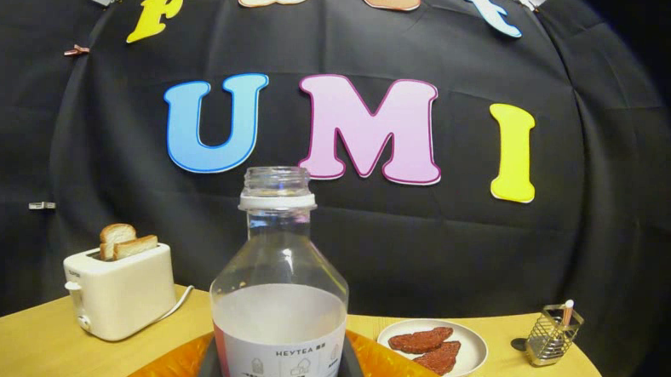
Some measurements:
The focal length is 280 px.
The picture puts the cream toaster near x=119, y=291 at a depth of 31.9 cm.
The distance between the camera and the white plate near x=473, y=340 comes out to 38.5 cm.
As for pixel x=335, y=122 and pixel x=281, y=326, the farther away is pixel x=335, y=122.
